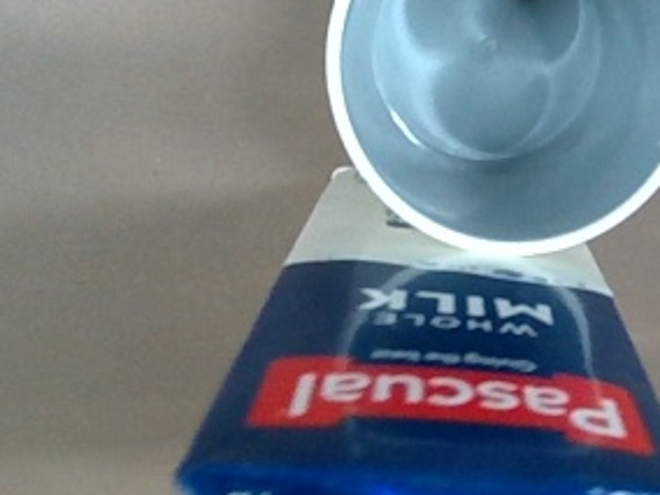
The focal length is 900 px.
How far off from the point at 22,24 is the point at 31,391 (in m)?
0.120

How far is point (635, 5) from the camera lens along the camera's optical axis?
8.50 inches

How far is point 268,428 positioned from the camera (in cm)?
12.4

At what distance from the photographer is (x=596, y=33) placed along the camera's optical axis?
26.1 cm

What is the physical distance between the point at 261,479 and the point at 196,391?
0.673 ft

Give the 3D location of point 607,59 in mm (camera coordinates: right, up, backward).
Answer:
(81, 55, -253)

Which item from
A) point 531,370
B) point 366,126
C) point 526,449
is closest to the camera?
point 526,449

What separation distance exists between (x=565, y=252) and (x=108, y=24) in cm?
16.5

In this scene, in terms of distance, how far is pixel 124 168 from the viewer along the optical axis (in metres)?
0.299

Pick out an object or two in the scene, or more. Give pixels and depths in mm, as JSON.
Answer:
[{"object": "milk", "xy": [438, 435], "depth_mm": 121}]

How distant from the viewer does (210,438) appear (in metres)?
0.125

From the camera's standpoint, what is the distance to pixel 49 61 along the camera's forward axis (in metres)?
0.293

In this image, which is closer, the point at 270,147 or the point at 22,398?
the point at 270,147

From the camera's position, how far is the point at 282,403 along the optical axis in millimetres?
131

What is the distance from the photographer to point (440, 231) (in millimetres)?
189

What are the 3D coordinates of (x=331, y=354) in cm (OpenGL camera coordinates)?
(0.1, -1.7, -14.3)

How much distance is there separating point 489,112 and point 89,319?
14.8 cm

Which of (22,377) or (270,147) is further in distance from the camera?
(22,377)
